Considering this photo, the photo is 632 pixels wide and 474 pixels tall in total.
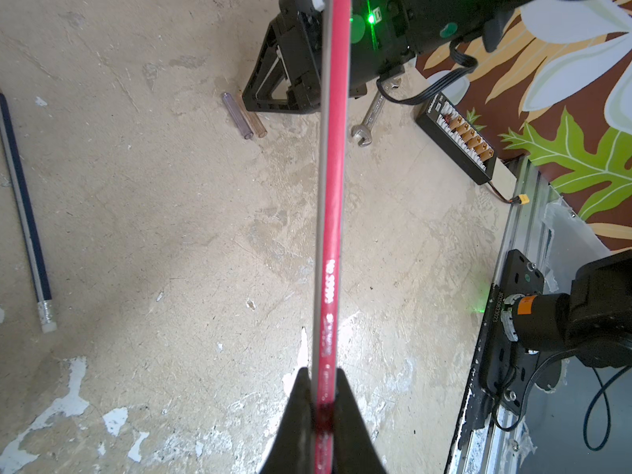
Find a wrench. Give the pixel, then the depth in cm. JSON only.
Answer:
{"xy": [369, 119], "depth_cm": 35.0}

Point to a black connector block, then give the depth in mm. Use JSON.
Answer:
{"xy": [459, 140], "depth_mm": 390}

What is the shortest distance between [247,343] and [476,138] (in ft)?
1.354

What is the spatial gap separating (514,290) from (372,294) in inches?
9.01

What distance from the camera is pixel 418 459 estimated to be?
0.851 feet

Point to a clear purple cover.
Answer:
(235,115)

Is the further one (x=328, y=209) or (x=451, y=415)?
(x=451, y=415)

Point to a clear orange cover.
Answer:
(256, 125)

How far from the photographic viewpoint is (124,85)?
0.241m

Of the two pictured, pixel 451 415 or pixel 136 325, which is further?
pixel 451 415

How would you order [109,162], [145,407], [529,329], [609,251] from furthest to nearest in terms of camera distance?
[609,251]
[529,329]
[109,162]
[145,407]

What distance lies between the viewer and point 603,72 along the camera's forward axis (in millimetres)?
359

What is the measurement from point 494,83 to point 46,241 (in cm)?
60.5

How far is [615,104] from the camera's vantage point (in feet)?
1.231

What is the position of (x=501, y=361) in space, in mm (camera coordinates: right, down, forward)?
(226, 142, 321)

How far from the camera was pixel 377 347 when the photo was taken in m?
0.272

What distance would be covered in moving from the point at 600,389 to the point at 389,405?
380mm

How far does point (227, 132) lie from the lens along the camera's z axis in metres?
0.268

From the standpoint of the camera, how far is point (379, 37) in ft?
0.579

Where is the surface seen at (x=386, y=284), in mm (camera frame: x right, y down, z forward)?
(80, 50, 297)

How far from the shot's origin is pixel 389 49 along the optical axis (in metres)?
0.180

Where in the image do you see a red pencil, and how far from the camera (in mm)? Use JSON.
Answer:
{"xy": [333, 205], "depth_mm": 68}
